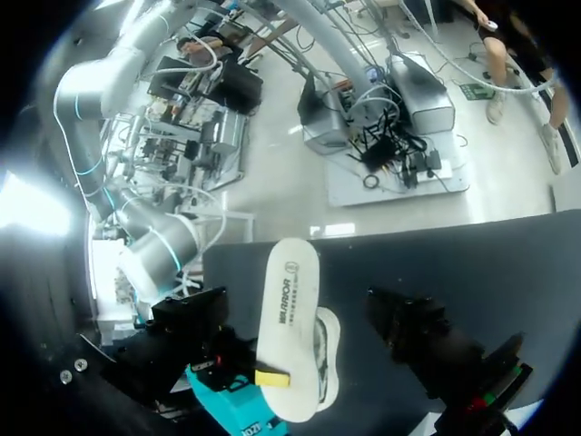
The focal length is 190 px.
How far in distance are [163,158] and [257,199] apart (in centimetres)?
265.4

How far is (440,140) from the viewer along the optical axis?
681mm

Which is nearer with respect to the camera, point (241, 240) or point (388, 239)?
point (388, 239)

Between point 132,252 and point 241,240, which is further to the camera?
point 241,240

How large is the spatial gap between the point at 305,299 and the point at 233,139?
187.2 cm

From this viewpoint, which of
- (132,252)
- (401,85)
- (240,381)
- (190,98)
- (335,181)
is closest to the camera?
(132,252)

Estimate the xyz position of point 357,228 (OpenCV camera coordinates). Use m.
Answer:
(0.340, 0.025, 1.035)

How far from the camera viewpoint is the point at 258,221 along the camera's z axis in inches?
62.56

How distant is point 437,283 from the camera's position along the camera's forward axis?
0.213 m

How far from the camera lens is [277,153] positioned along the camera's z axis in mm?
1506

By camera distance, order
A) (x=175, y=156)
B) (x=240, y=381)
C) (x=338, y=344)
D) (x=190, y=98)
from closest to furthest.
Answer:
(x=338, y=344) → (x=240, y=381) → (x=190, y=98) → (x=175, y=156)

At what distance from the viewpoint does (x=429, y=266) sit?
224 millimetres

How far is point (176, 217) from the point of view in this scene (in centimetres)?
33.3

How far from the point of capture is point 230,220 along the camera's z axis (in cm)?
181.8

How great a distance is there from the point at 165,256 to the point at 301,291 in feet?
0.826

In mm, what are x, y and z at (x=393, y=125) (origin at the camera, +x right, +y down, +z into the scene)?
(500, -505, 802)

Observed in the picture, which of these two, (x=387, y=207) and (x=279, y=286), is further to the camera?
(x=387, y=207)

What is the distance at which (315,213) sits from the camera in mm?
1226

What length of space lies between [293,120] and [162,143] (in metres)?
2.605

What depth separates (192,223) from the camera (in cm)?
34.0

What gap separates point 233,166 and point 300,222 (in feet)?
3.192

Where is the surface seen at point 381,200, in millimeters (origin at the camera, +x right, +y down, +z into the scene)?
(429, -119, 893)

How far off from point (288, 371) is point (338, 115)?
98.7 centimetres
